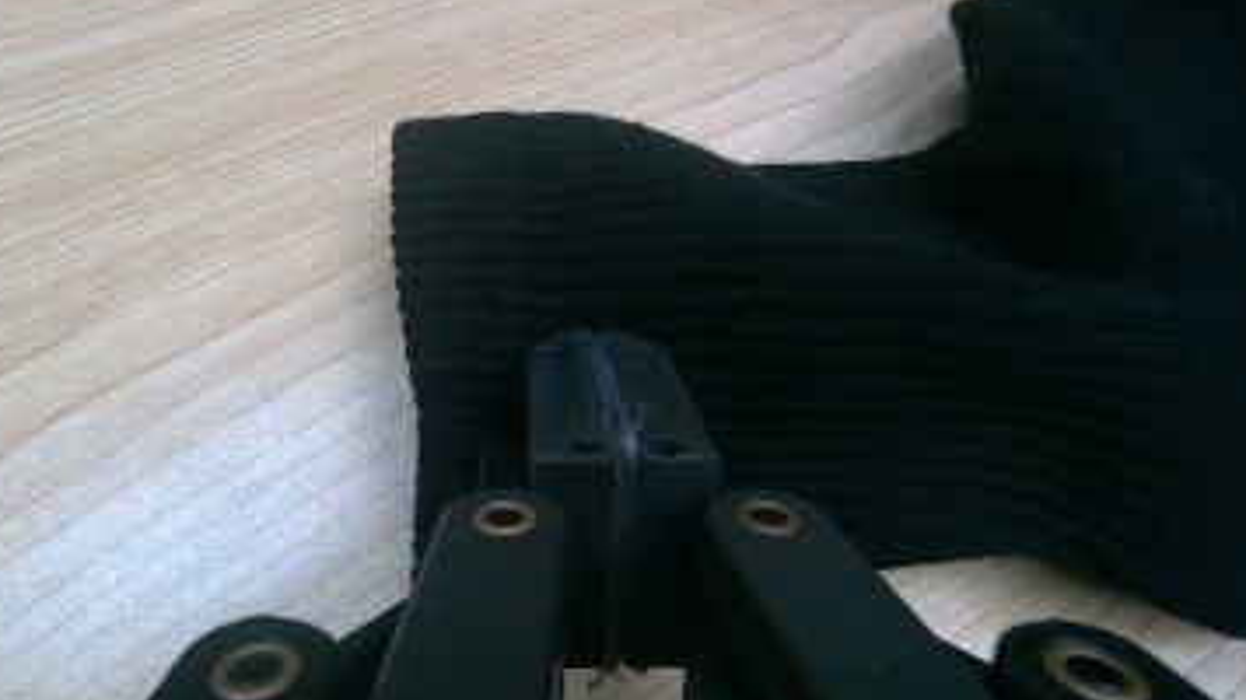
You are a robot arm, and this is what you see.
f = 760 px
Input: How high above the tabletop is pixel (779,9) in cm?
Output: Around 0 centimeters.
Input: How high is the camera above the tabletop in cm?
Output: Around 11 centimeters.
